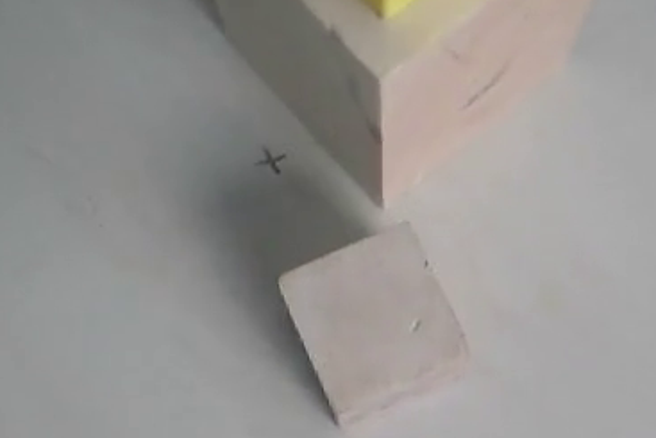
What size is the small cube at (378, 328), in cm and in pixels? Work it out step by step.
Physical size ≈ 4.1 cm
Endpoints: (344, 249), (407, 395)
Size in pixels = √((407 − 344)² + (395 − 249)²) = 159 px
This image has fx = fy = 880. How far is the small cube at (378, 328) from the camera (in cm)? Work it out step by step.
Distance = focal length × physical size / size in pixels = 880 × 4.1 / 159 = 22.7 cm
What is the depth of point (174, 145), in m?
0.282
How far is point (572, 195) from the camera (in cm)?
27.6
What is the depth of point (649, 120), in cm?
28.2
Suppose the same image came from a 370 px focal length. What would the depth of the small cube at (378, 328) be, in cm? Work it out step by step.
Distance = focal length × physical size / size in pixels = 370 × 4.1 / 159 = 9.5 cm
